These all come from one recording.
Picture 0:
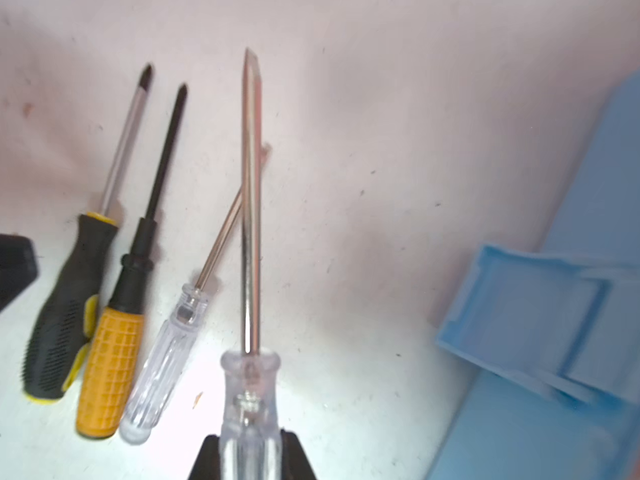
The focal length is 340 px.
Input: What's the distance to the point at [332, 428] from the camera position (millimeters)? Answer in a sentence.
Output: The depth is 166 mm.
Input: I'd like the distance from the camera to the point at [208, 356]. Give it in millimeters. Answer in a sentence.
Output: I'd estimate 158 mm.
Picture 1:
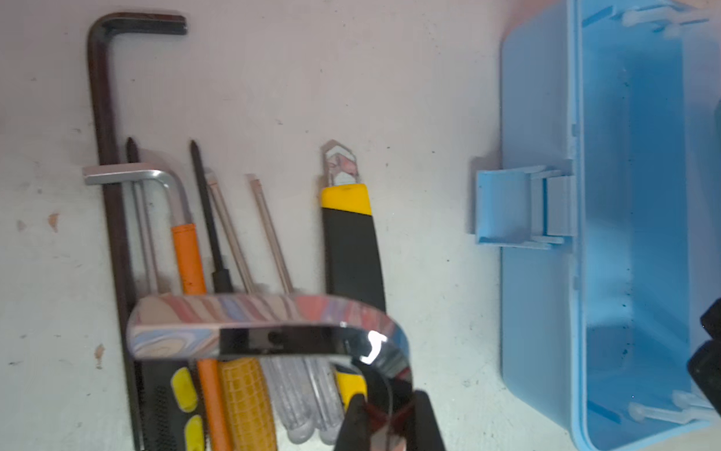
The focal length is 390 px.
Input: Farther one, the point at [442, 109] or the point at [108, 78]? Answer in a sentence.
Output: The point at [442, 109] lies farther out.
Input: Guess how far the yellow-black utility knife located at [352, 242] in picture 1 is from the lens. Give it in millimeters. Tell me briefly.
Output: Around 228 mm.
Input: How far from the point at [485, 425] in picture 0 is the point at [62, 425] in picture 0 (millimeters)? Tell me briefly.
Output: Straight line: 195 mm.
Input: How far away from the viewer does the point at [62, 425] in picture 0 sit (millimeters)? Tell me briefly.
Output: 145 mm, roughly.
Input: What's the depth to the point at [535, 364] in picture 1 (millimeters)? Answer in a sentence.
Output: Its depth is about 242 mm.
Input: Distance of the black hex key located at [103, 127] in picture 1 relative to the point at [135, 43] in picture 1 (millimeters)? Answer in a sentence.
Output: That's roughly 45 mm.
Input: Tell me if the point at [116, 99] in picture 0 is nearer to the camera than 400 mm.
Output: Yes.
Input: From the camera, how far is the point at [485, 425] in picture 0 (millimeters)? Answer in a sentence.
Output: I'd estimate 152 mm.
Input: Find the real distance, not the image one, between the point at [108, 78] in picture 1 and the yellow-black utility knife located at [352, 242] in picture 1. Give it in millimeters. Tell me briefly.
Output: approx 146 mm
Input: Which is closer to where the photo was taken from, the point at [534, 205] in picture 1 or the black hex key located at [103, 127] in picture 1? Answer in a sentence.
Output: The black hex key located at [103, 127] in picture 1 is nearer.
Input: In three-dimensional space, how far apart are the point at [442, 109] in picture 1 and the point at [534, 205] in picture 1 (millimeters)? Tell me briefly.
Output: Estimated: 87 mm.
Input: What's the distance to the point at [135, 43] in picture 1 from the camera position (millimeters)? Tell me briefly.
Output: Depth: 200 mm.
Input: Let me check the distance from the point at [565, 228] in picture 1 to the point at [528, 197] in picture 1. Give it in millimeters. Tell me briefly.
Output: Somewhere around 33 mm.
